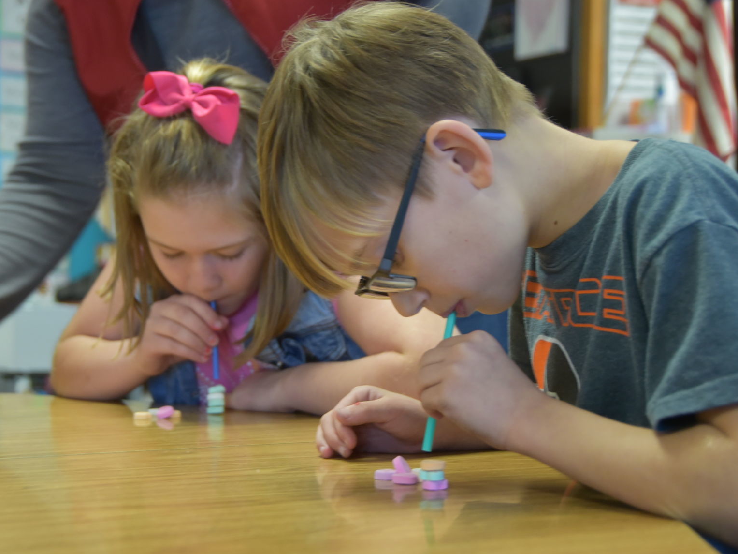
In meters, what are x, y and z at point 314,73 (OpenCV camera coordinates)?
(-0.06, -0.21, 0.82)

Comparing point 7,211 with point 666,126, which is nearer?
point 7,211

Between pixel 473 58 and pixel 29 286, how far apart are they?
109 centimetres

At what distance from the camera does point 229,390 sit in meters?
1.48

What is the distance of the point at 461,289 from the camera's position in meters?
0.83

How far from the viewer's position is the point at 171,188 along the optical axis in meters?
1.25

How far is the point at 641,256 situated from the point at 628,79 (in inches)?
117

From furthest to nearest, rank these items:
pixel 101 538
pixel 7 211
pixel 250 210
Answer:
pixel 7 211, pixel 250 210, pixel 101 538

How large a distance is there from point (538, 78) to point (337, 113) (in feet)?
9.82

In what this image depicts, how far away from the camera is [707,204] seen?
0.66m

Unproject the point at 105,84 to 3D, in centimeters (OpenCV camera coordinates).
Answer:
(-52, -38, 160)

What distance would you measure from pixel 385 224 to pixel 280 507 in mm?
290

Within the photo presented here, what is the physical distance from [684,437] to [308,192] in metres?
0.42

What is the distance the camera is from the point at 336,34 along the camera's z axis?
0.85 meters

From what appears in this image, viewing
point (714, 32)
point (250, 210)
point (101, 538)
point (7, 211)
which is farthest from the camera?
point (714, 32)

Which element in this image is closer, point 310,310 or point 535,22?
point 310,310

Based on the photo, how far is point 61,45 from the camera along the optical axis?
1.60m

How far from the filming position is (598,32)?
11.3ft

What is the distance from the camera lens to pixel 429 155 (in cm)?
78

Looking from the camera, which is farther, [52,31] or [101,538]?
[52,31]

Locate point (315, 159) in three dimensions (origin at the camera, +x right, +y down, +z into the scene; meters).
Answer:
(-0.05, -0.12, 0.81)

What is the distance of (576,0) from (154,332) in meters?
2.75

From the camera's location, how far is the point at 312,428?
43.3 inches
